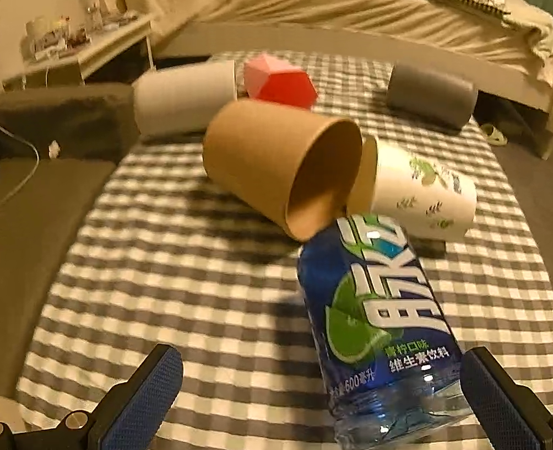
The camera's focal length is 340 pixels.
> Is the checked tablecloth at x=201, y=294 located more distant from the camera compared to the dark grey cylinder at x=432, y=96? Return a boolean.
False
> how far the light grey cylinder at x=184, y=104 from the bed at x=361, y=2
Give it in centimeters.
About 105.9 cm.
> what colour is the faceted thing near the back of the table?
it's red.
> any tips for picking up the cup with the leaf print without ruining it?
grip it gently, don't squeeze
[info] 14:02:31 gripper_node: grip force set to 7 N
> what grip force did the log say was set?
7 N
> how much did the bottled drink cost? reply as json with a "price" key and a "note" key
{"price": null, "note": "can't tell the price from the photo"}
